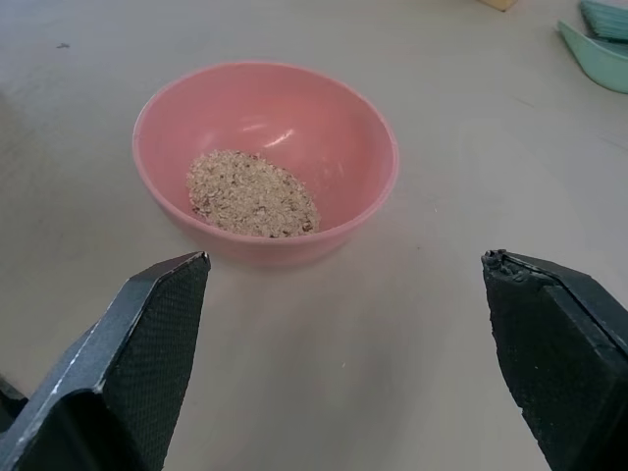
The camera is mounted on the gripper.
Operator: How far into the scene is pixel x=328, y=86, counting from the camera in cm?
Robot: 23 cm.
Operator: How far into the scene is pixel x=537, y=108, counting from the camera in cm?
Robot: 36 cm.
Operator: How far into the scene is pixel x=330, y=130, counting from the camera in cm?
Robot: 24 cm.
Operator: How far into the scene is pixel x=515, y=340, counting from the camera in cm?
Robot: 8 cm.
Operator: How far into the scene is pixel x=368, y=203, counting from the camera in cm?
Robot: 21 cm.
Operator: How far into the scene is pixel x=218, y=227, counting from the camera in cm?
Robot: 22 cm.
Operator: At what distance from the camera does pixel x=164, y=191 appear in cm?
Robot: 21 cm.
